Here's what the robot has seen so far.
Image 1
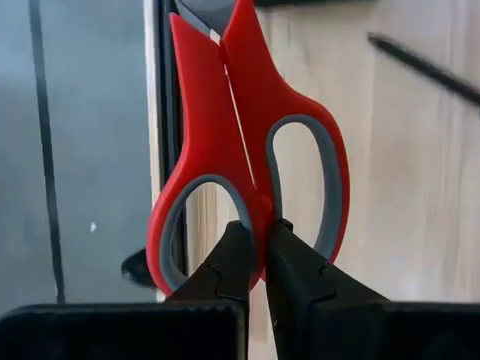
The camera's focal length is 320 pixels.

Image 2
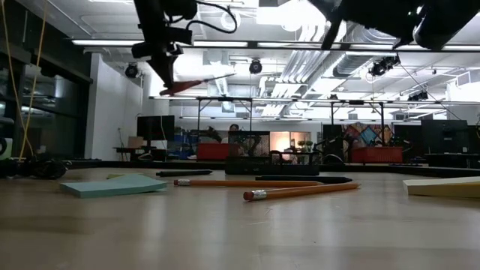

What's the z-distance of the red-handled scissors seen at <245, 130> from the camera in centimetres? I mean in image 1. roughly 10.3 centimeters
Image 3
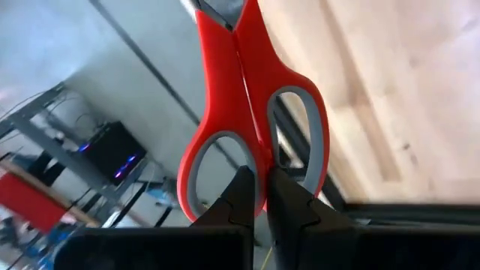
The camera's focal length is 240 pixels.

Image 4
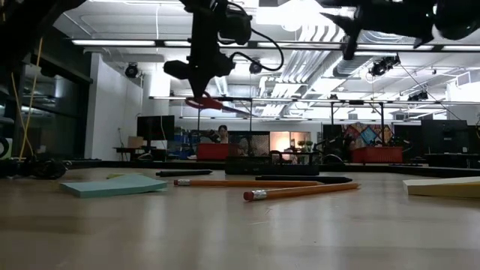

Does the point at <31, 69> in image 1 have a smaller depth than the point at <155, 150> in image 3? yes
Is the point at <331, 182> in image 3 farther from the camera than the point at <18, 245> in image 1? no
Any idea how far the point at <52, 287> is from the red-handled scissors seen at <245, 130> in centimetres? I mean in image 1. roughly 200.1 centimeters
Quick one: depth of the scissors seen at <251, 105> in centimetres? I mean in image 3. roughly 10.1 centimeters
